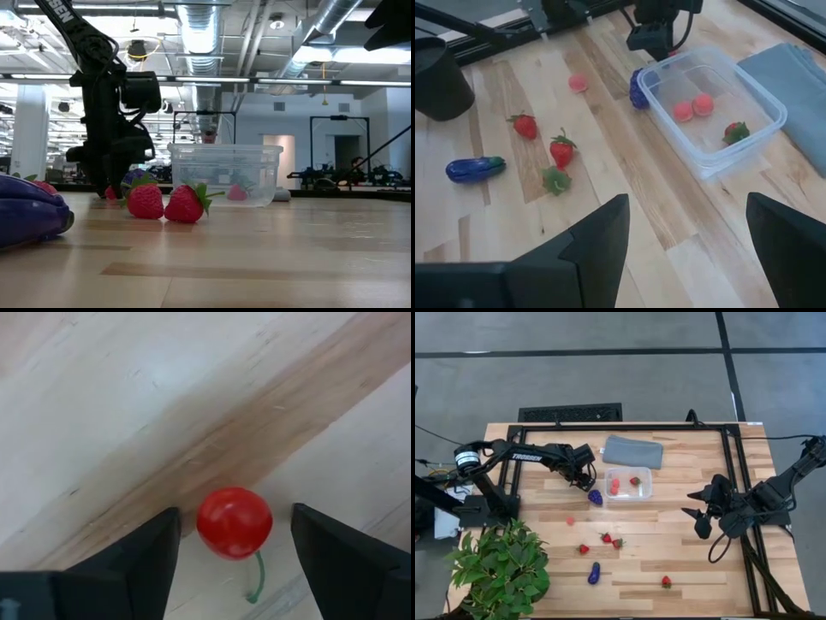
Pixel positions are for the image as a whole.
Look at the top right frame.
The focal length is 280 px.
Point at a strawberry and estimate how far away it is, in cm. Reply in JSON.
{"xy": [734, 132], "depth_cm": 36.4}
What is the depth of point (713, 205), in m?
0.340
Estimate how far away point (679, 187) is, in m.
0.360
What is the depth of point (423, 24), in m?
0.645
